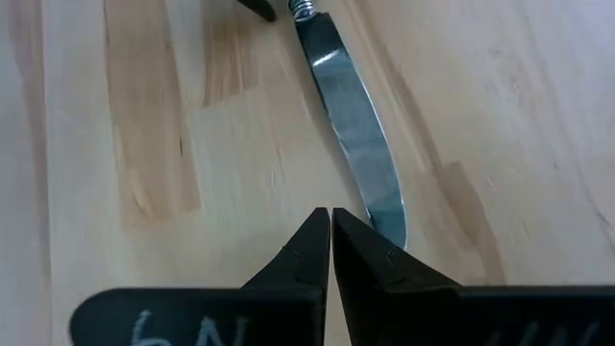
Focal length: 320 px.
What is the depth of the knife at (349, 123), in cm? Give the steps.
Physical span ≈ 1.9 cm
Opposite edges: (333, 130), (376, 112)
Apparent span = √((376 − 333)² + (130 − 112)²) = 47 px
Depth = focal length × physical span / apparent span = 320 × 1.9 / 47 = 12.9 cm
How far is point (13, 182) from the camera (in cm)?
17.3
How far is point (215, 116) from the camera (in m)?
0.152
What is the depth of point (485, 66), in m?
0.127
